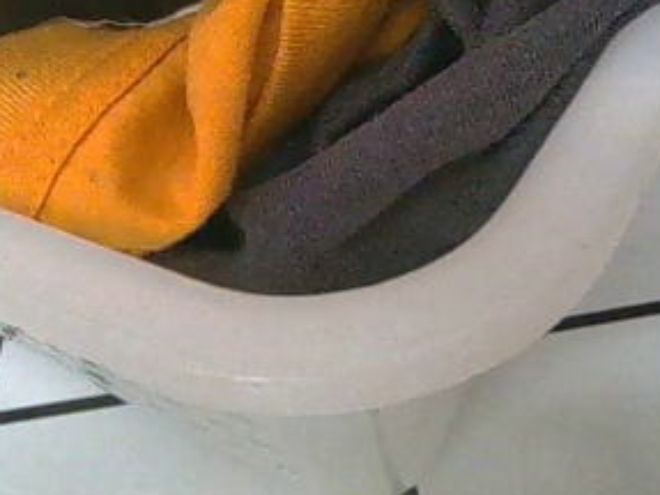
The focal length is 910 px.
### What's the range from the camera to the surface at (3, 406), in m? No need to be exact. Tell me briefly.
In this image, the depth of the surface at (3, 406) is roughly 0.23 metres.

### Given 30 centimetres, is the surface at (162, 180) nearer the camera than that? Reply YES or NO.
YES

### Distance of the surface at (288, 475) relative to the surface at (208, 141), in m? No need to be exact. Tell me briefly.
The distance from the surface at (208, 141) to the surface at (288, 475) is 0.10 metres.

